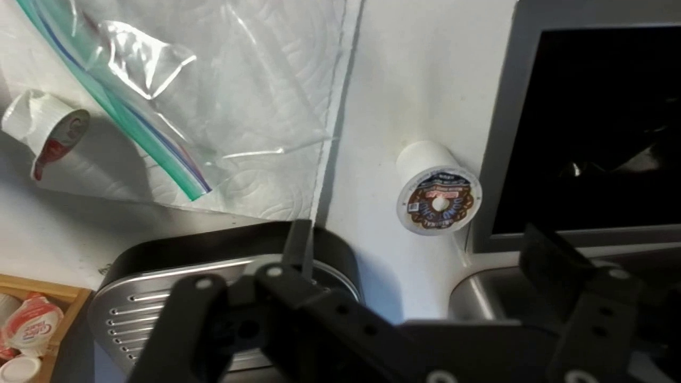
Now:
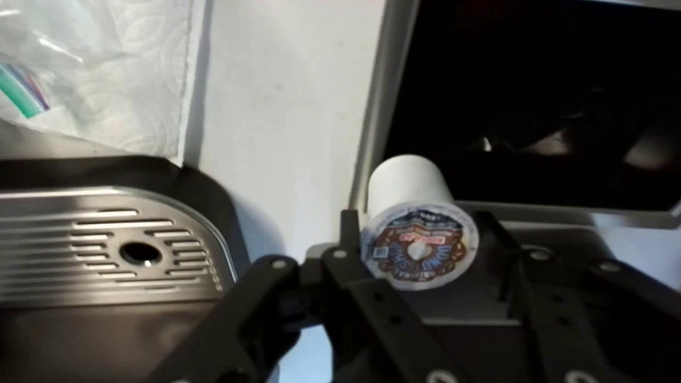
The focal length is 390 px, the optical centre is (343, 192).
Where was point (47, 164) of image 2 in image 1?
[193, 239]
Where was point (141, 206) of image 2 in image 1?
hidden
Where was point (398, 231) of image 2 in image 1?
moved
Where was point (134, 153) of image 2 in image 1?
[271, 221]
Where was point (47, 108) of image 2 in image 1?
[209, 190]
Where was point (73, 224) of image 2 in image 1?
hidden
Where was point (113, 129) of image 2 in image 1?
[256, 201]
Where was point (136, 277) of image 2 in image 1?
hidden
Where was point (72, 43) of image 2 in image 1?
[229, 131]
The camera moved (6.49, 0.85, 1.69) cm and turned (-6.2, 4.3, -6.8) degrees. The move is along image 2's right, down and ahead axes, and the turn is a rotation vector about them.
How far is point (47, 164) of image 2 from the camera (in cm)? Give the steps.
Same point in image 1: (193, 239)
Lens distortion: small
With the camera's turn undone = (193, 239) rotated by (6.2, -4.3, 6.8) degrees = (157, 177)
Disparity in x = 157 - 47 = 110 px
Pixels from centre = 157 - 343 = -186 px
Depth = (focal length × move right - pixels from centre × move ahead) / disparity = (390 × 6.49 - (-186) × 1.69) / 110 = (2531.1 - (-314.34)) / 110 = 2845.44 / 110 = 25.9 cm
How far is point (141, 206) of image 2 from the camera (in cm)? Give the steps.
Same point in image 1: hidden, so can't triangulate
Depth ≈ 24.5 cm
